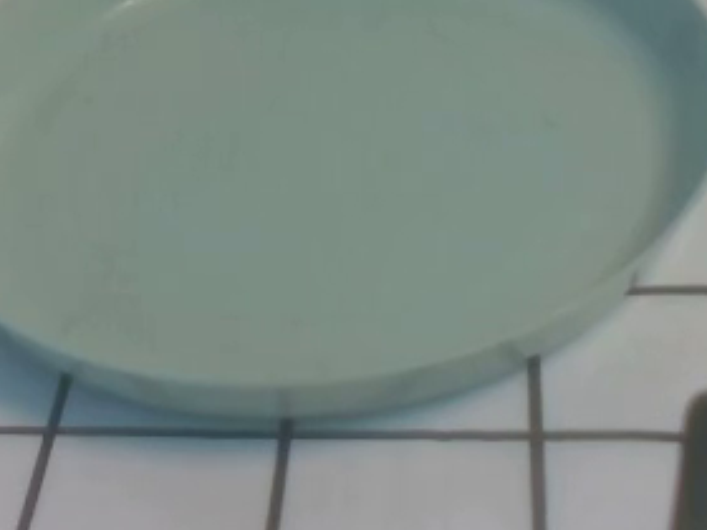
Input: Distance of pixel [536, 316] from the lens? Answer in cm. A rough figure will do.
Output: Seen from the camera, pixel [536, 316] lies at a depth of 32 centimeters.
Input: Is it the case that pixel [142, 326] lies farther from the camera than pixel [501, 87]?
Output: no
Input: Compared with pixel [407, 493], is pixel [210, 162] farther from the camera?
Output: yes
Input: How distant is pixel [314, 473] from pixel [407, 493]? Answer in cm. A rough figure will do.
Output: The direct distance between pixel [407, 493] and pixel [314, 473] works out to 2 centimeters.
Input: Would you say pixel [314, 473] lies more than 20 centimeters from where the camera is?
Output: yes
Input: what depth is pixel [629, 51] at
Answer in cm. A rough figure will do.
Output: The camera is separated from pixel [629, 51] by 38 centimeters.
